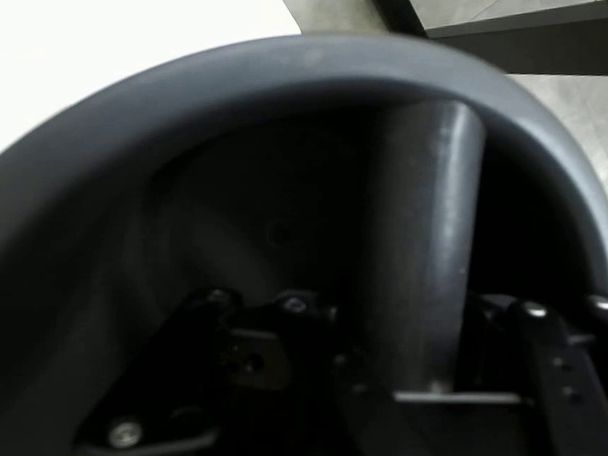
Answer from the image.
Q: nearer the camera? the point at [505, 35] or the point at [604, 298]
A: the point at [604, 298]
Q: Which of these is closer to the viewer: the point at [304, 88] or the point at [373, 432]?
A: the point at [373, 432]
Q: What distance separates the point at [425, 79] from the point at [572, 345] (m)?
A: around 0.064 meters
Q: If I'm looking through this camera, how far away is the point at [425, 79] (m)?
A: around 0.113 meters
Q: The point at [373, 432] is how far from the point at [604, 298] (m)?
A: around 0.085 meters
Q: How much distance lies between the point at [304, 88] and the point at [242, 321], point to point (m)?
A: around 0.054 meters
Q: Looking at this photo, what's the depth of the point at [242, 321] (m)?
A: around 0.119 meters
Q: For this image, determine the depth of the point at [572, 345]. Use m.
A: around 0.110 meters
